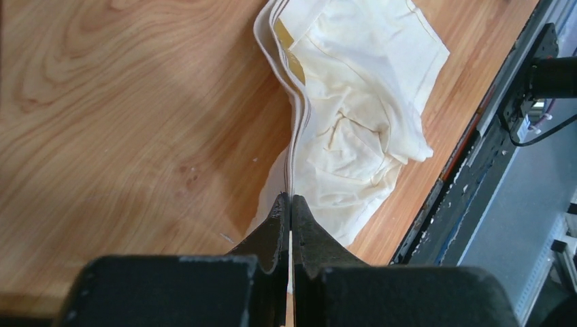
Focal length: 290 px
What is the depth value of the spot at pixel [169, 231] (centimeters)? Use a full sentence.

The spot at pixel [169, 231] lies at roughly 21.8 centimeters from the camera.

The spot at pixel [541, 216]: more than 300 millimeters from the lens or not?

yes

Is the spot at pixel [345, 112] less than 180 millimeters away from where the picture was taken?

no

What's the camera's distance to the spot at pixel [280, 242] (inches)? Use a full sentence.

In camera coordinates, the spot at pixel [280, 242] has a depth of 3.4 inches.

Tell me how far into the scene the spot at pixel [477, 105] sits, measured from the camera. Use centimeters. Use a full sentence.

The z-distance from the camera to the spot at pixel [477, 105] is 42.3 centimeters.

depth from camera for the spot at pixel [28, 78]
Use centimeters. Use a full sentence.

The estimated depth of the spot at pixel [28, 78] from the camera is 16.2 centimeters.

